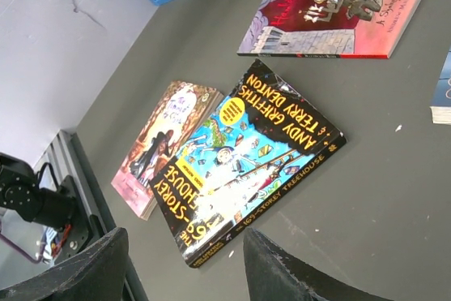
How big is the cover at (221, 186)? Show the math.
Actual size ≈ 19.6 cm
Endpoints: (175, 238), (302, 98)
Apparent size = √((302 - 175)² + (238 - 98)²) = 189 px
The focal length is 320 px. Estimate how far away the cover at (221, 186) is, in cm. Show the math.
Depth = focal length · actual size / apparent size = 320 · 19.6 / 189 = 33.2 cm
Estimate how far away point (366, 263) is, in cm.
23.9
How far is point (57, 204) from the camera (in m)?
0.54
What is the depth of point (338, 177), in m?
0.28
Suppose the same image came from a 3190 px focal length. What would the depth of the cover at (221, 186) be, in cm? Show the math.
Depth = focal length · actual size / apparent size = 3190 · 19.6 / 189 = 330.8 cm
